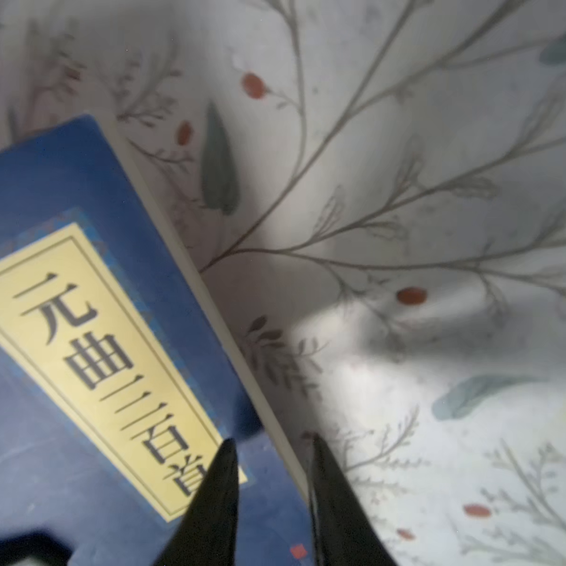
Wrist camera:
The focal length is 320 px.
Side of the yellow label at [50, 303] the gripper is on (as seen in the image): right
to line up with the gripper, the blue book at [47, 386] should go in the frame to the right.
